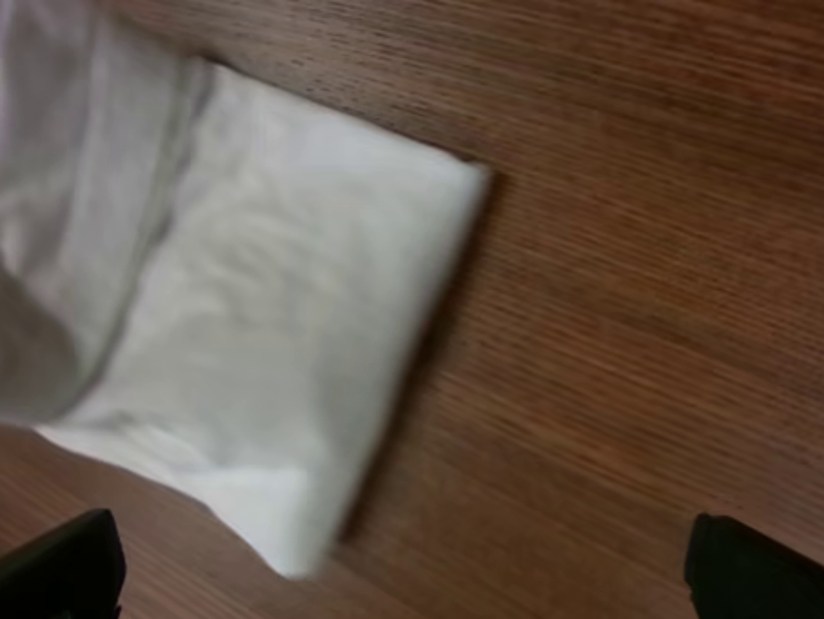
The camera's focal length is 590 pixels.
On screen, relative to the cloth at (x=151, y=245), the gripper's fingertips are lower.
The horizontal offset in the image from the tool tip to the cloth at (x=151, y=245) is 110 millimeters to the left.
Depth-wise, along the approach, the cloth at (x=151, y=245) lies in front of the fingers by 159 millimeters.
